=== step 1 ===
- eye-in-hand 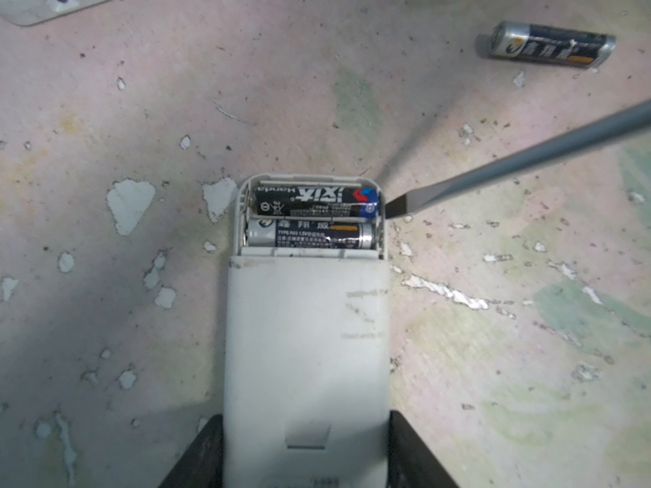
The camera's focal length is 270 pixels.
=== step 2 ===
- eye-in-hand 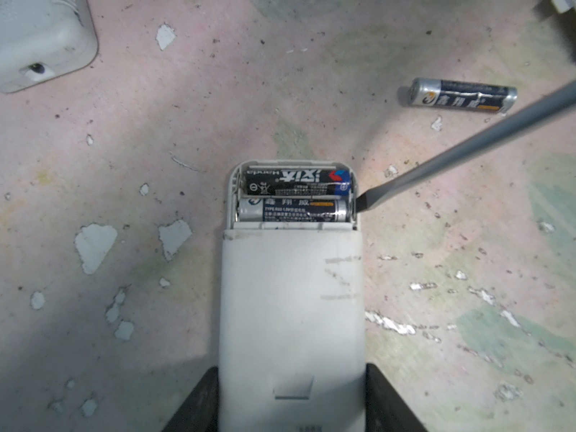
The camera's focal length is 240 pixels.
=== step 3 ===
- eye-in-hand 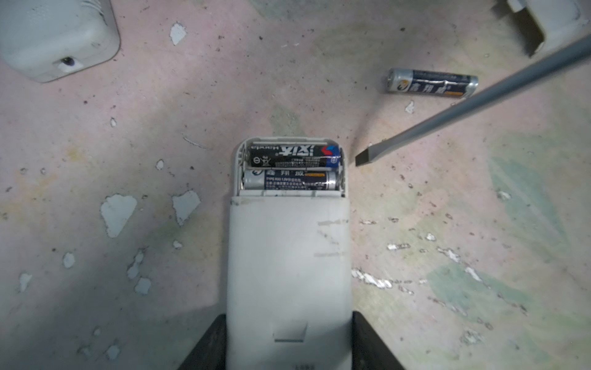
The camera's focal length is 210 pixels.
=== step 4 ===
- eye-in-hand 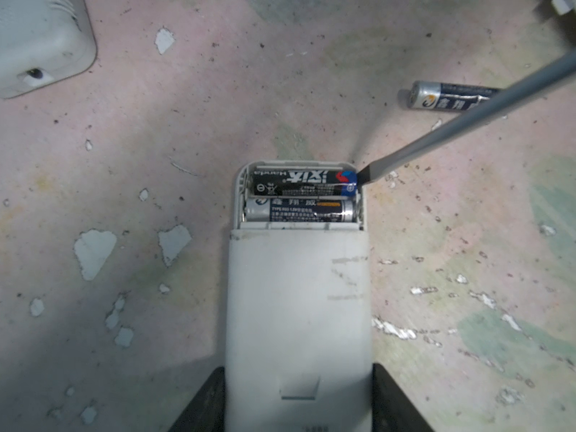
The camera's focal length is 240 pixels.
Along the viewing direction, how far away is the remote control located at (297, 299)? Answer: 3.3 inches
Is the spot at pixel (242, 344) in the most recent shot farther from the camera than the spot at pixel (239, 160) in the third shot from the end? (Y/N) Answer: N
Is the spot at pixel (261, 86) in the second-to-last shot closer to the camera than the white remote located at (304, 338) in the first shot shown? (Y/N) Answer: N
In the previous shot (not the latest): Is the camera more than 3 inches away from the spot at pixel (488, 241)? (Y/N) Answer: Y
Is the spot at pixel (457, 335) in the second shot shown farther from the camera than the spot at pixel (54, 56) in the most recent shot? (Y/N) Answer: N
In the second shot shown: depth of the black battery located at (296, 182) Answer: 3.8 inches
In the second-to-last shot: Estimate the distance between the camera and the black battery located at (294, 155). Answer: 3.8 inches
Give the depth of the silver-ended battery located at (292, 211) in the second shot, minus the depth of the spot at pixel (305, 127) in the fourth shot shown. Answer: -0.9 inches
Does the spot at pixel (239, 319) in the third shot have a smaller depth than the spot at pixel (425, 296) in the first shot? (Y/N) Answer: Y
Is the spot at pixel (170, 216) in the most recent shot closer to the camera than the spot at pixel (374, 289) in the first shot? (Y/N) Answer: N
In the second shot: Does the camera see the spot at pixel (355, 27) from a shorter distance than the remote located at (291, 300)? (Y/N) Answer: N
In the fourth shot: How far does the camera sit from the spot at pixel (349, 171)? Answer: 3.9 inches
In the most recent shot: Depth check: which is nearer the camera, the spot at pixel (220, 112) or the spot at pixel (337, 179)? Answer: the spot at pixel (337, 179)
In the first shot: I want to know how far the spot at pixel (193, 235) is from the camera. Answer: 4.1 inches
